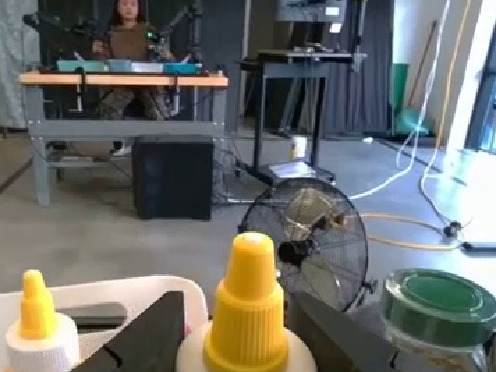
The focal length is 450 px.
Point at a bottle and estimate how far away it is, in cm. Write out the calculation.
Pixel: (41, 335)
Edge pixels: (6, 333), (77, 338)
Span in pixels = √((77 − 6)² + (338 − 333)²) = 71 px
Real span ≈ 2.7 cm
Depth = focal length × real span ÷ span in pixels = 450 × 2.7 ÷ 71 = 17.1 cm
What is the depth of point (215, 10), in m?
3.907
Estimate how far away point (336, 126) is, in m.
5.051
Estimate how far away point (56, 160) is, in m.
3.017
